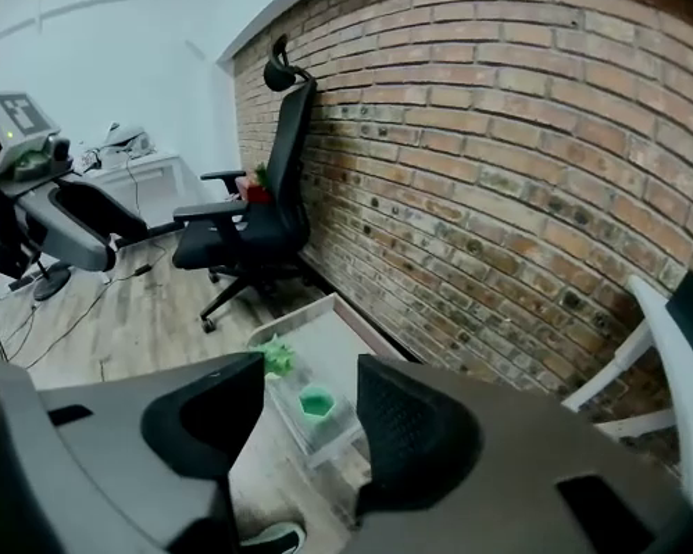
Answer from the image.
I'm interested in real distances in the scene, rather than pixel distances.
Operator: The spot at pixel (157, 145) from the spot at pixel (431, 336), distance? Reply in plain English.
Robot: Straight line: 219.7 cm.
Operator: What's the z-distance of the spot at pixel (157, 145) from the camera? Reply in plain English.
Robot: Roughly 106.5 cm.
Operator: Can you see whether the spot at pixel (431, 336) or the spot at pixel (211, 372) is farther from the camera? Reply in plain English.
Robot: the spot at pixel (431, 336)
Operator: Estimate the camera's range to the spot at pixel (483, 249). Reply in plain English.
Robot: The depth is 52.5 cm.
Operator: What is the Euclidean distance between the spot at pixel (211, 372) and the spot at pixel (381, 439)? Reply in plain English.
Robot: The distance is about 7.8 cm.
